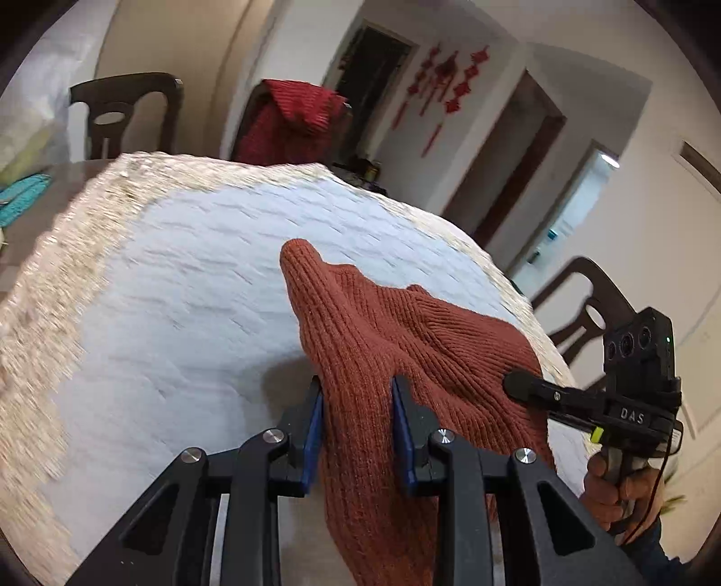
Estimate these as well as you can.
<question>Which of the two, pixel column 148, row 260 or pixel column 432, row 485, is further from the camera?</question>
<answer>pixel column 148, row 260</answer>
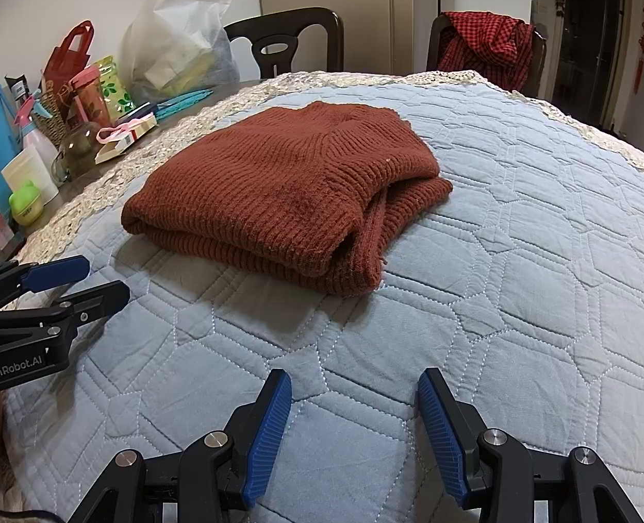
<question>Which of the two, pixel column 551, row 393 or pixel column 448, row 226, is further from the camera?</question>
<answer>pixel column 448, row 226</answer>
